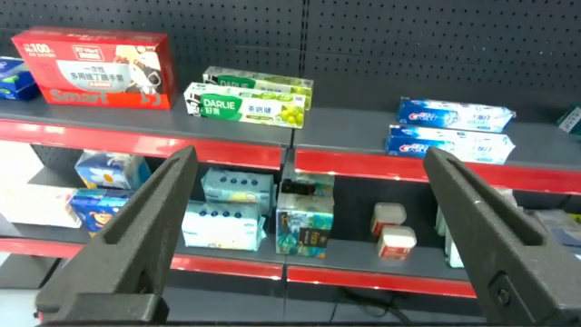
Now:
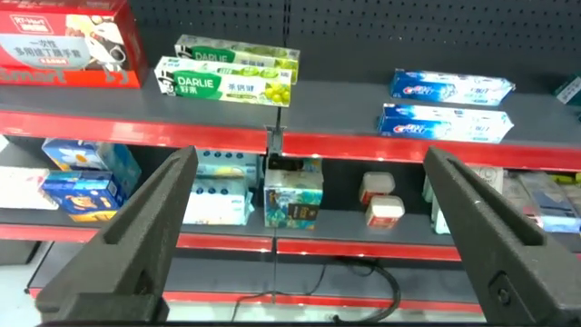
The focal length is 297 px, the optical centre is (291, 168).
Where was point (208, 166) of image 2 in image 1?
[223, 191]
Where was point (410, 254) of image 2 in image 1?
[425, 289]
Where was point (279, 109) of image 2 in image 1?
[293, 130]
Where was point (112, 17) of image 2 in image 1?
[153, 47]
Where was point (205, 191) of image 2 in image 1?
[220, 214]
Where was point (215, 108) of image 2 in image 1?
[235, 128]
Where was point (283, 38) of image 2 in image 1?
[299, 73]
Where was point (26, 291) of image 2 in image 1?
[35, 313]
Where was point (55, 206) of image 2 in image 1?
[78, 224]
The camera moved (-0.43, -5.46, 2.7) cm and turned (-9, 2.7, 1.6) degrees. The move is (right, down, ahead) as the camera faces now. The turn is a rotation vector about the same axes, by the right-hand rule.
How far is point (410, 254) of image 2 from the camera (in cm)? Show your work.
In image 1: (425, 289)
Lens distortion: small
Without the rotation = (425, 289) rotated by (9, -2.7, -1.6) degrees = (405, 232)
Parallax in y = 232 − 254 = -22 px
Pixels from centre = 232 − 168 = 64 px
Depth = (focal length × move down − pixels from centre × move ahead) ÷ parallax = (297 × (-5.46) − 64 × 2.7) ÷ (-22) = (-1621.62 − 172.8) ÷ (-22) = -1794.42 ÷ (-22) = 81.6 cm
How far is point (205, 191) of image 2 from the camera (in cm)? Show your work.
In image 1: (220, 214)
Lens distortion: small
Without the rotation = (220, 214) rotated by (9, -2.7, -1.6) degrees = (207, 169)
Parallax in y = 169 − 191 = -22 px
Pixels from centre = 169 − 168 = 1 px
Depth = (focal length × move down − pixels from centre × move ahead) ÷ parallax = (297 × (-5.46) − 1 × 2.7) ÷ (-22) = (-1621.62 − 2.7) ÷ (-22) = -1624.32 ÷ (-22) = 73.8 cm
